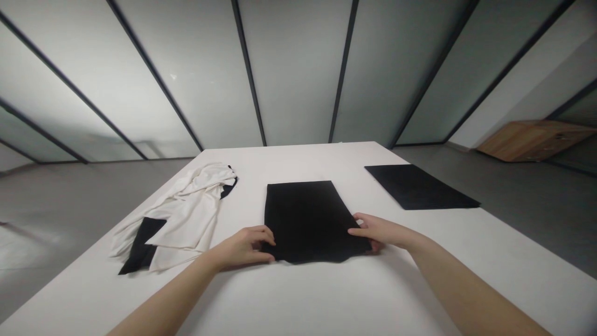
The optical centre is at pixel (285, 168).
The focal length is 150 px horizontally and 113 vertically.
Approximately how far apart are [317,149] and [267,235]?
73.8 cm

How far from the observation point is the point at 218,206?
539mm

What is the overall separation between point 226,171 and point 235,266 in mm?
514

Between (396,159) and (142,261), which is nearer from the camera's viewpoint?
(142,261)

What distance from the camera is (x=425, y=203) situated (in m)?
0.504

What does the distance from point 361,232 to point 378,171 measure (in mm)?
452

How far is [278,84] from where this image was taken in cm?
160.8

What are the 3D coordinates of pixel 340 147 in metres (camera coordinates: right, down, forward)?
(0.365, -0.184, 0.964)

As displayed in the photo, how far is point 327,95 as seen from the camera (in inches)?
67.29

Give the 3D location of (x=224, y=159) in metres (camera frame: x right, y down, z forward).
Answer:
(-0.371, -0.072, 0.878)

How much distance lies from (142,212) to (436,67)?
287.7cm

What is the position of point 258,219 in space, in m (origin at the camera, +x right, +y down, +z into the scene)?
(-0.090, 0.218, 0.470)

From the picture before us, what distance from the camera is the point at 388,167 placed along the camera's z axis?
28.56 inches

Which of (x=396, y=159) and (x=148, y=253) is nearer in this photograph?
(x=148, y=253)

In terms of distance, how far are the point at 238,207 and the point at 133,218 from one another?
354mm

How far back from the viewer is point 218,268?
1.063 ft

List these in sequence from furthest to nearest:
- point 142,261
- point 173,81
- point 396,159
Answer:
point 173,81
point 396,159
point 142,261

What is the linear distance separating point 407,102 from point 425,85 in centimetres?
25.4

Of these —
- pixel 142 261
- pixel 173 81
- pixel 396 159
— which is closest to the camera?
pixel 142 261

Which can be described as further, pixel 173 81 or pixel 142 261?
pixel 173 81

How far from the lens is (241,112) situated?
1.936 m

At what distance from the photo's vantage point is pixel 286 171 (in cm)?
70.6

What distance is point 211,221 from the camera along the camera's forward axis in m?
0.481
